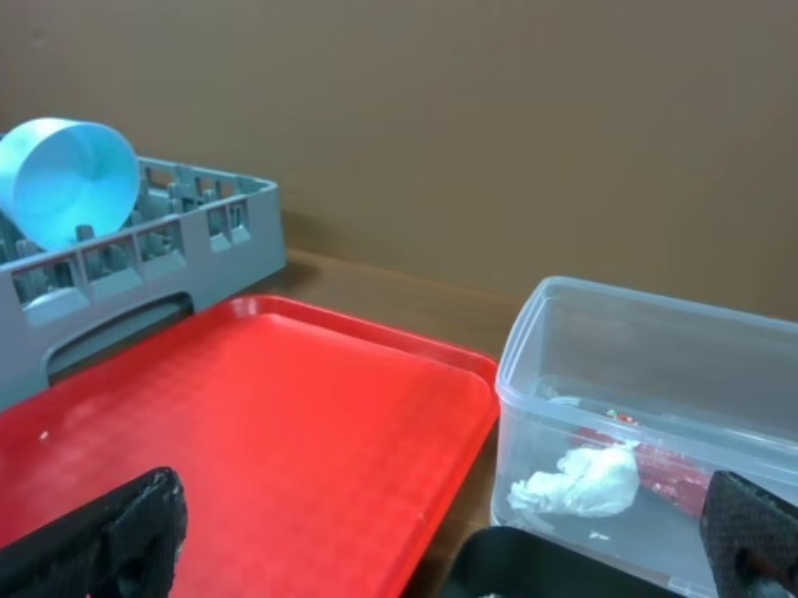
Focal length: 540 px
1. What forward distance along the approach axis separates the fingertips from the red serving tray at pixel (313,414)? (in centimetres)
The fingertips would draw level with the red serving tray at pixel (313,414) after a forward move of 25.6 centimetres.
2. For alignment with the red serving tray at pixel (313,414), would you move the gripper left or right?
Relative to the end effector, the red serving tray at pixel (313,414) falls on the left.
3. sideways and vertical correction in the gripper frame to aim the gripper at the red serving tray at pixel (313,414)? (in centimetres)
The sideways and vertical offset from the gripper's axis to the red serving tray at pixel (313,414) is 9.9 centimetres left and 17.5 centimetres down.
